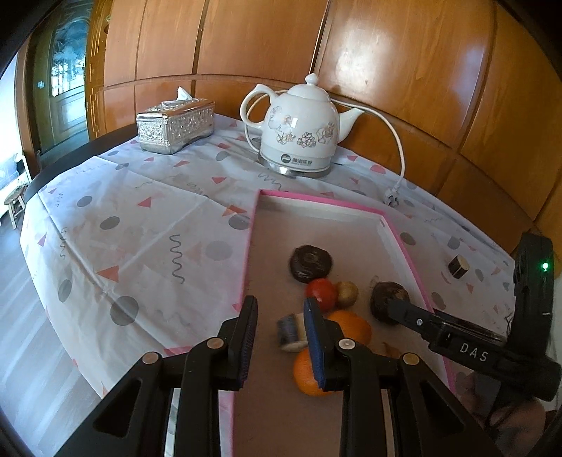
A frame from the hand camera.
Input: Which of these is closer to the viewer: the silver tissue box seen at column 175, row 125 or the small tan fruit seen at column 347, row 293? Answer in a sentence.
Output: The small tan fruit is nearer the lens.
Input: What's the depth to the dark flat round fruit seen at column 311, row 264? (in centimetres) Tell me briefly.
Output: Roughly 20.6 cm.
Input: Give me the depth of the pink-rimmed tray seen at column 351, row 240. (in centimetres) Tell me briefly.
Output: Approximately 27.1 cm.
Input: Can you tell if the white floral kettle seen at column 303, row 132 is closer to the camera than the surface at column 279, row 384?
Output: nope
Input: Say which is nearer to the lens: the surface at column 294, row 372 or the patterned tablecloth seen at column 140, row 225. Reply in plain English.
Output: The surface at column 294, row 372, by the look of it.
